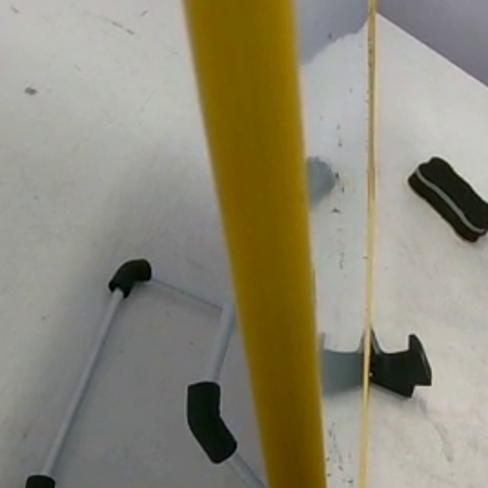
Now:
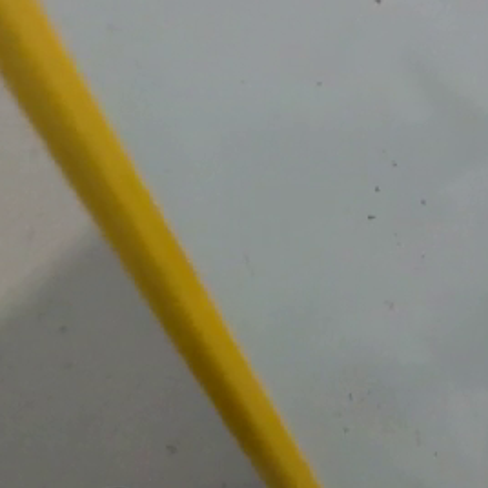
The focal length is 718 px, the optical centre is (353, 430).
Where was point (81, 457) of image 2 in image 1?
out of view
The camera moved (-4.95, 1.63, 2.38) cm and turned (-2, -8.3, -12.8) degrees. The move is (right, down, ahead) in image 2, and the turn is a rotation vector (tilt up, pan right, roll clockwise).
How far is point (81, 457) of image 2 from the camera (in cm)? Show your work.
Same point in image 1: out of view, so can't triangulate
Depth ~ 22.2 cm
